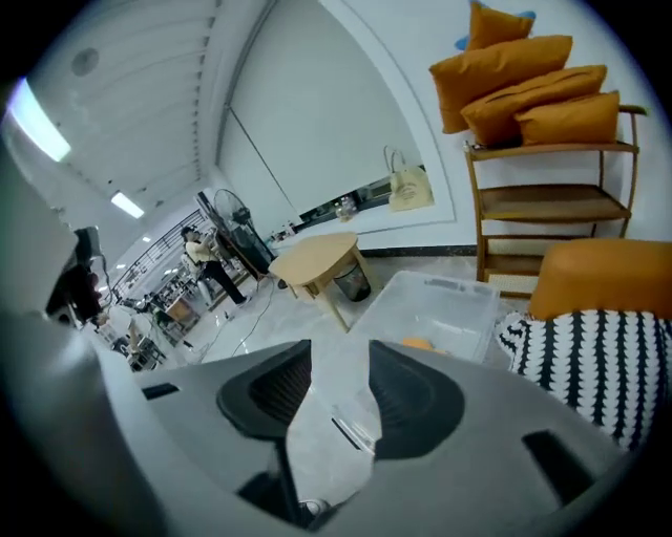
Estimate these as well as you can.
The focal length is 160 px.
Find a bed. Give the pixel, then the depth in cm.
There isn't a bed in this view.
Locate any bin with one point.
x=452, y=305
